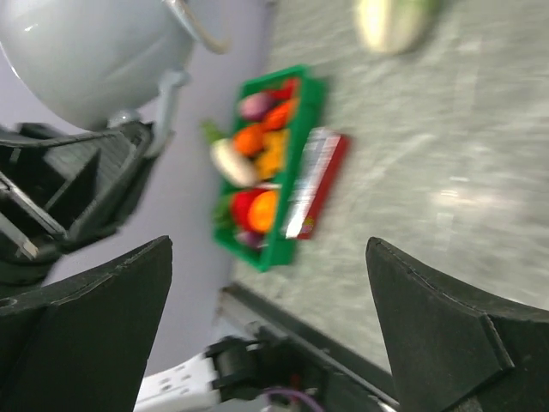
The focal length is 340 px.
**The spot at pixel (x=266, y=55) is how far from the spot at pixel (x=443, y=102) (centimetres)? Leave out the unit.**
55

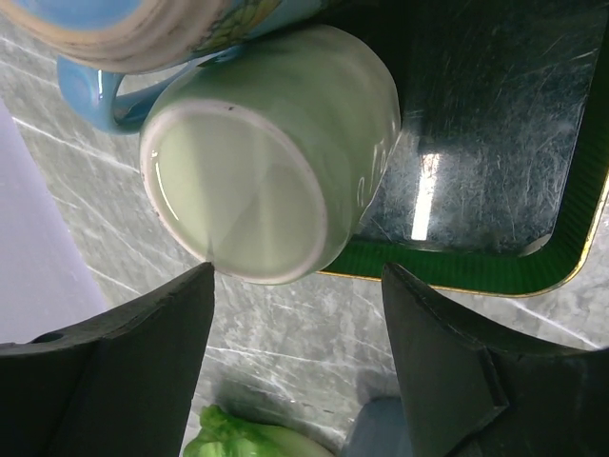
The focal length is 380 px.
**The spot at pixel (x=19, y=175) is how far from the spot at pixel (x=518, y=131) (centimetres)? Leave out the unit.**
36

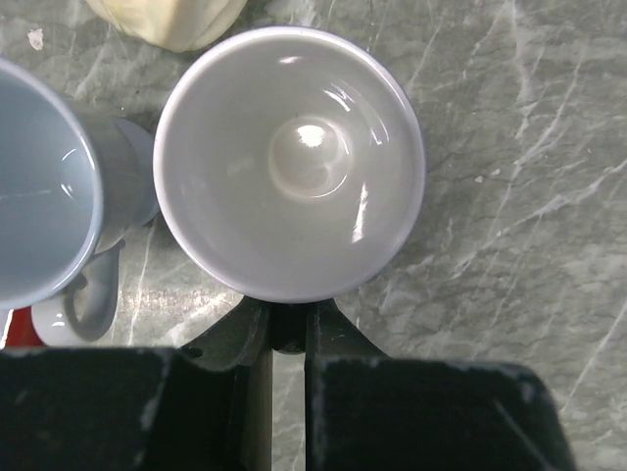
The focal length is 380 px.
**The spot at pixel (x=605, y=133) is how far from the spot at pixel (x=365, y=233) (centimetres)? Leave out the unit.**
20

